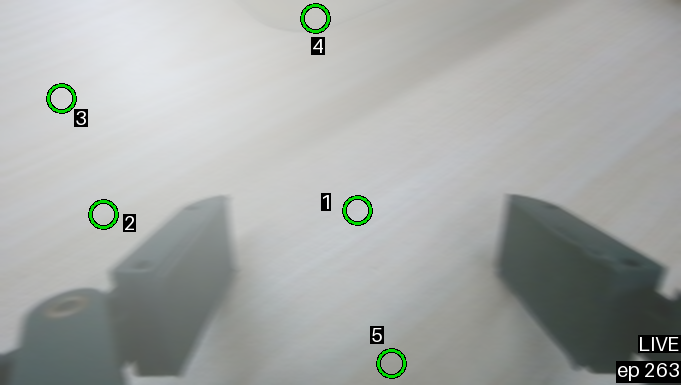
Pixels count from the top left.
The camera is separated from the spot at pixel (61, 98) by 0.14 m.
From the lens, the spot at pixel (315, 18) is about 0.15 m away.
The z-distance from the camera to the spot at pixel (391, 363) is 0.10 m.
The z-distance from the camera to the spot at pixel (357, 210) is 0.12 m.
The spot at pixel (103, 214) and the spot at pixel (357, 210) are 0.09 m apart.
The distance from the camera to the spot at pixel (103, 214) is 0.12 m.
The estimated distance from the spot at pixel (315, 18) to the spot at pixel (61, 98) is 0.11 m.
